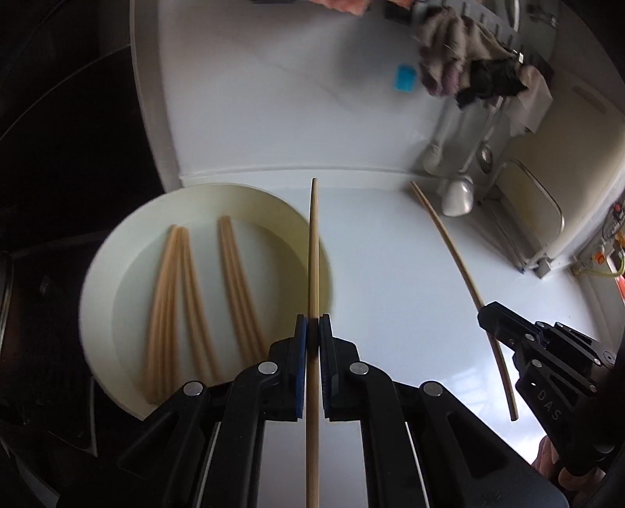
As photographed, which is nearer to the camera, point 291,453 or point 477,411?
point 291,453

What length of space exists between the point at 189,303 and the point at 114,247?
134 millimetres

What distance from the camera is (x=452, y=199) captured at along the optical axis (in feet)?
1.292

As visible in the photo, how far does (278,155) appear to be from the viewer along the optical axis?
378mm

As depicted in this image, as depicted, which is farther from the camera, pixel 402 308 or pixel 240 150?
pixel 240 150

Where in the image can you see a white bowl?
(97,281)

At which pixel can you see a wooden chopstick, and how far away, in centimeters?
(313, 250), 15.4 centimeters

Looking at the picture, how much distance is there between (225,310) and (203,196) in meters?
0.159

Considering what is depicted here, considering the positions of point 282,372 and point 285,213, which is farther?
point 285,213

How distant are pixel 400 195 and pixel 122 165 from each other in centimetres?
49.4

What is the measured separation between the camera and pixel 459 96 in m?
0.246

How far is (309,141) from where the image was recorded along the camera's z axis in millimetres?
365

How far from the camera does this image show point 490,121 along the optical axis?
0.963ft

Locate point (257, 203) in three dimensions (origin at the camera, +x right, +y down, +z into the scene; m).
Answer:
(-0.071, -0.076, 0.299)

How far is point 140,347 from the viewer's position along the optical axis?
8.02 inches

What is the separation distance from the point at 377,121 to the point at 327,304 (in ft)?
1.060

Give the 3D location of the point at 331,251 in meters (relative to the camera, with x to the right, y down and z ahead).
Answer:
(0.027, -0.015, 0.346)

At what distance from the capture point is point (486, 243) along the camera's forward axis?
40.6cm

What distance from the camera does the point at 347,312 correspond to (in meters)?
0.292
